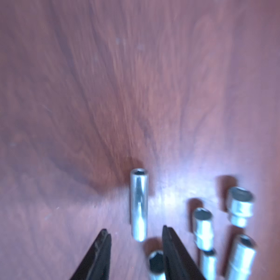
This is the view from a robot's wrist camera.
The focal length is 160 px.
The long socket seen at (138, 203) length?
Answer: 5.1 cm.
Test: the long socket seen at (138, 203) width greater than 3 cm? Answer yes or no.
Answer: No.
